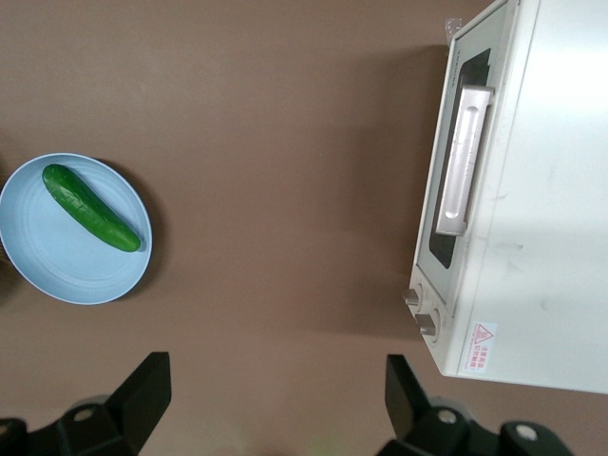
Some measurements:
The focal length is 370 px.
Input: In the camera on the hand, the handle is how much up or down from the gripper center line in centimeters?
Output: Up by 9.0 centimeters
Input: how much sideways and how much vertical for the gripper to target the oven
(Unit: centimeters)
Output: Right by 22.6 centimeters and up by 6.6 centimeters
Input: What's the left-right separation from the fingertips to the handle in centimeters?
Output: Right by 14.7 centimeters
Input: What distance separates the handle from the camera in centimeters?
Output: About 32.6 centimeters
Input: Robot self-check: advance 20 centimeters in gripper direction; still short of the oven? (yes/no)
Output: No
